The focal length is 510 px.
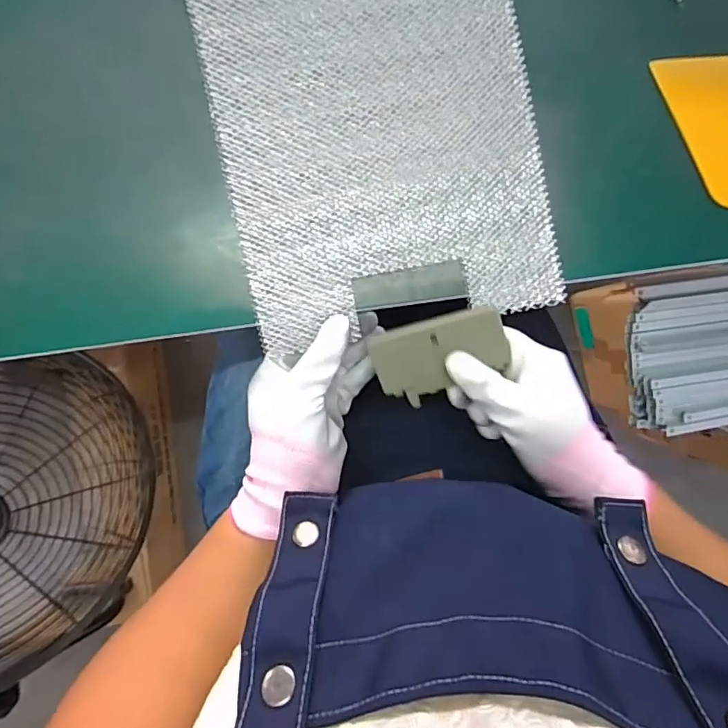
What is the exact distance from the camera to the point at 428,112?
0.32 m

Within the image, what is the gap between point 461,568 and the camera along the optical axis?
25.3 cm

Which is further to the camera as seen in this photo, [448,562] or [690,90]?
[690,90]

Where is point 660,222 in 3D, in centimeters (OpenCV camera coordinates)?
(24.1, -11.5, 39.5)

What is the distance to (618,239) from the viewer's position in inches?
15.96

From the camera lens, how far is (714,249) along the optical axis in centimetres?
39.0

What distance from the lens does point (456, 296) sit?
335mm

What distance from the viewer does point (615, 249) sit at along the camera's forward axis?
0.41 m

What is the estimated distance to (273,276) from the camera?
326 millimetres

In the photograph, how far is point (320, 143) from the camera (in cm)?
32.2

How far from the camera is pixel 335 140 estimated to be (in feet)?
1.06

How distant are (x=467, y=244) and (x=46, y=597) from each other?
2.208 ft

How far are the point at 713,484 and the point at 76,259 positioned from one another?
1257 mm

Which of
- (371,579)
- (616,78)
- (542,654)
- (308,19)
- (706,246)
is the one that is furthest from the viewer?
(706,246)

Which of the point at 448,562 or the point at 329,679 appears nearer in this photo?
the point at 329,679

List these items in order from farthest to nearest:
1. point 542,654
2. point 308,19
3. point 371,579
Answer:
point 308,19 → point 371,579 → point 542,654

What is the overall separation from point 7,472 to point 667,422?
2.432 ft

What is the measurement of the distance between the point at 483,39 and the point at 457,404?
23.9 cm

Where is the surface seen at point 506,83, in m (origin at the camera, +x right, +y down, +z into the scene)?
(0.094, -0.184, 0.319)

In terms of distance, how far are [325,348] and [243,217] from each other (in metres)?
0.10

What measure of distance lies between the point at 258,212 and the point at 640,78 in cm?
29.2

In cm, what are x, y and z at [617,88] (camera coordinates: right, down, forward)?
(18.7, -20.4, 35.6)

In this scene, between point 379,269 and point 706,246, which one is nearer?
point 379,269
